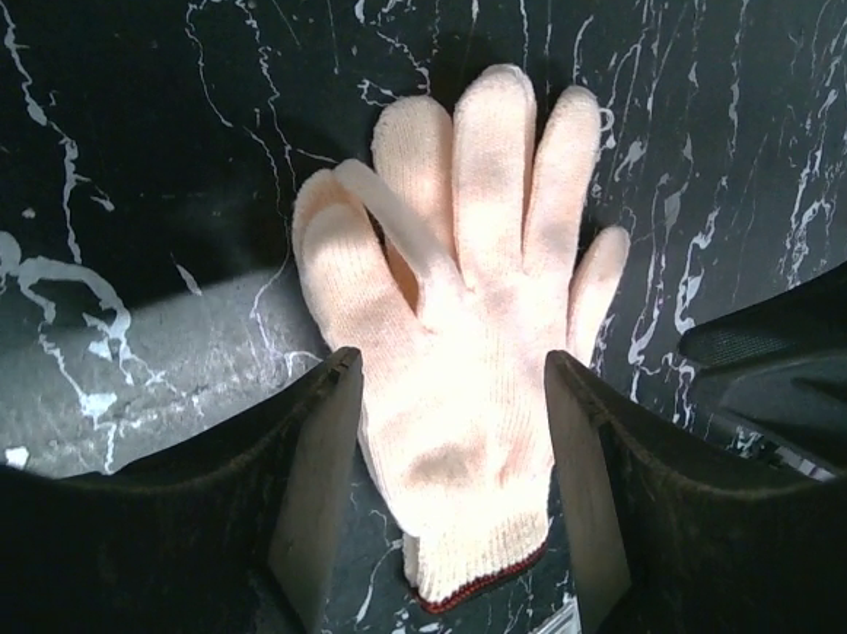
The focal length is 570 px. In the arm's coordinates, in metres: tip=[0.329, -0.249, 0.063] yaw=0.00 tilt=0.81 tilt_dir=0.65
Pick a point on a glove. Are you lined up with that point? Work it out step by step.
Glove: pixel (455, 312)
Going straight down, the gripper lands at: (395, 324)
Offset right in the image ≈ 0.022 m
Offset up in the image ≈ -0.002 m
Image right, in the arm's axes = (cos(yaw), sin(yaw)) = (cos(0.00), sin(0.00)) = (1.000, 0.000)
Image up, in the arm's axes = (-sin(yaw), cos(yaw)) = (0.000, 1.000)
Move = offset right × image right + offset up × image up = 0.022 × (1.000, 0.000) + (-0.002) × (0.000, 1.000) = (0.022, -0.002) m
New position = tip + move = (0.329, -0.249) + (0.022, -0.002) = (0.351, -0.251) m
Distance to move = √(0.022² + (-0.002)²) = 0.022 m
Lined up (within 0.02 m)? 0.022 ≥ 0.02, so no
